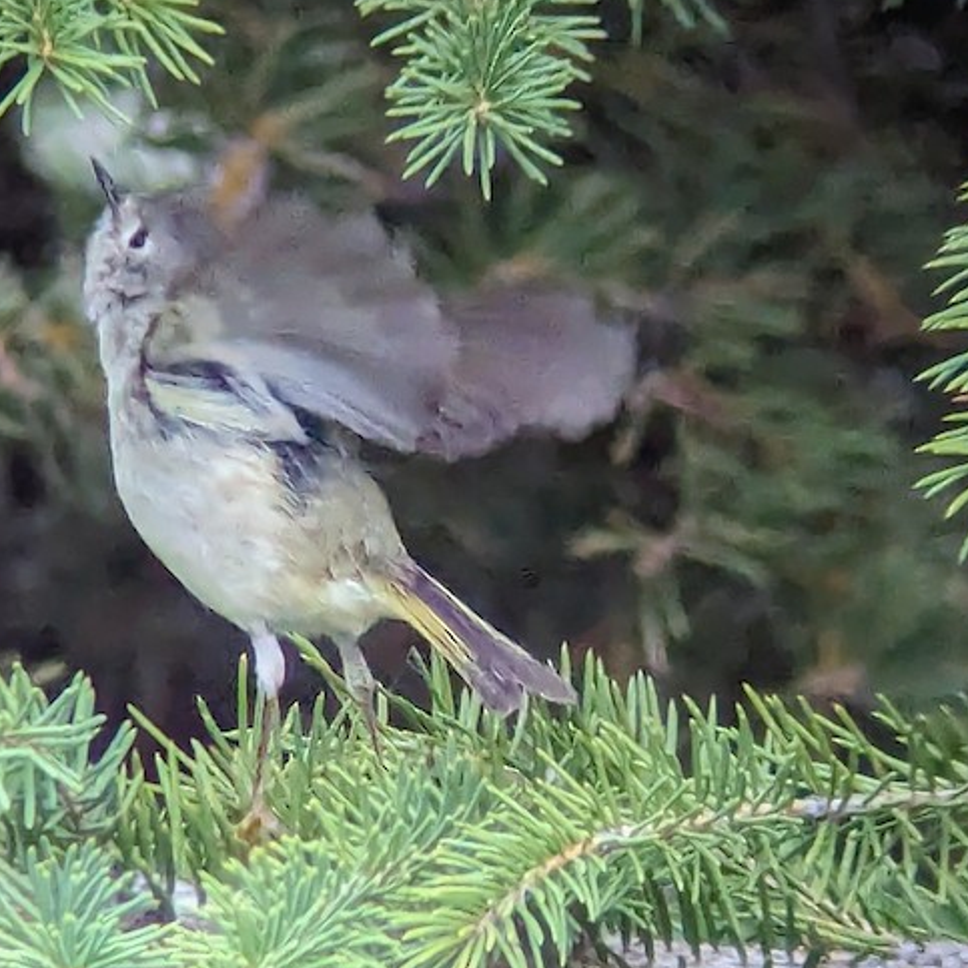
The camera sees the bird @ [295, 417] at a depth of 496 mm.
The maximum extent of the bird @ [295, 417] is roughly 103 mm.
